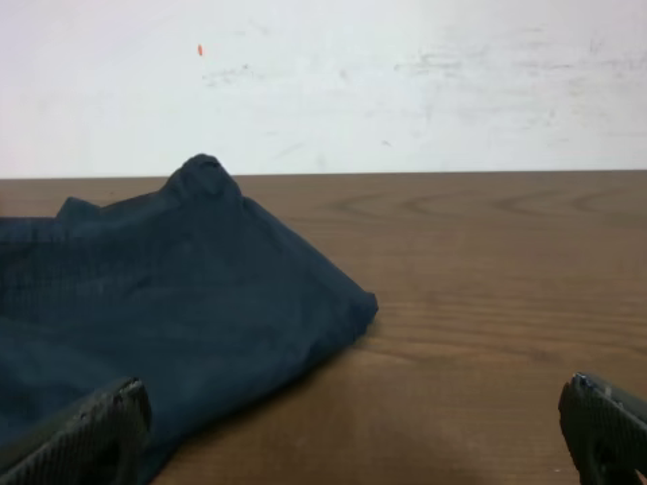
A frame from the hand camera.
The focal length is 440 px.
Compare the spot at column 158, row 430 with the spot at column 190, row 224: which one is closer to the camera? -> the spot at column 158, row 430
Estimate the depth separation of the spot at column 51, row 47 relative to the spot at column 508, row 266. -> 17.1 centimeters
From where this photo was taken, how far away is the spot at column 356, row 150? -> 60.5 centimeters
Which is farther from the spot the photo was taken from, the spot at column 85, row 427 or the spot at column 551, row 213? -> the spot at column 551, row 213
